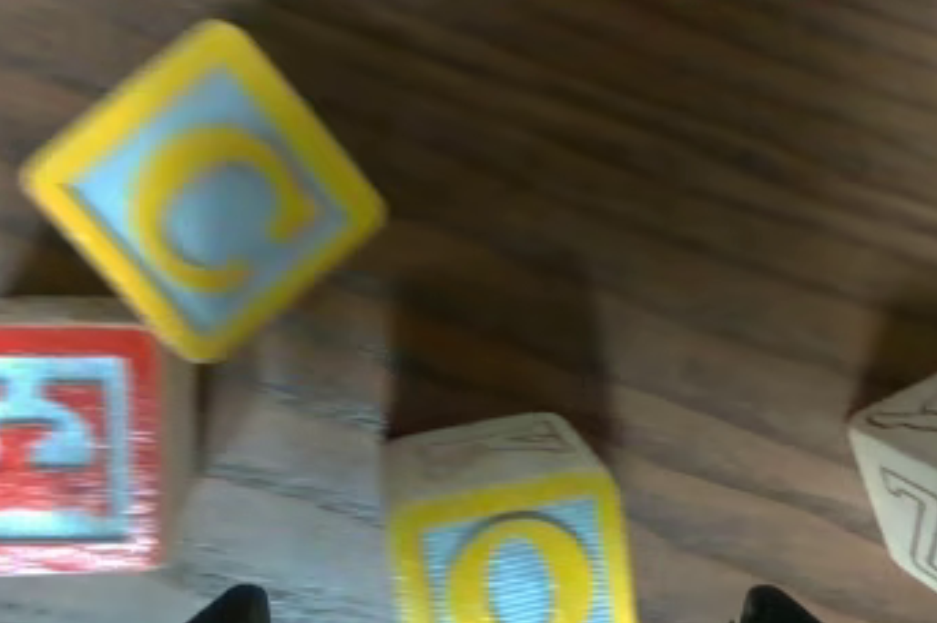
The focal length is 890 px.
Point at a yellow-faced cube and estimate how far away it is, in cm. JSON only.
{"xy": [200, 187], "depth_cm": 10.1}
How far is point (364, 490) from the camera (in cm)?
14.0
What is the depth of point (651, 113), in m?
0.138
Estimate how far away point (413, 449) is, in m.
0.133
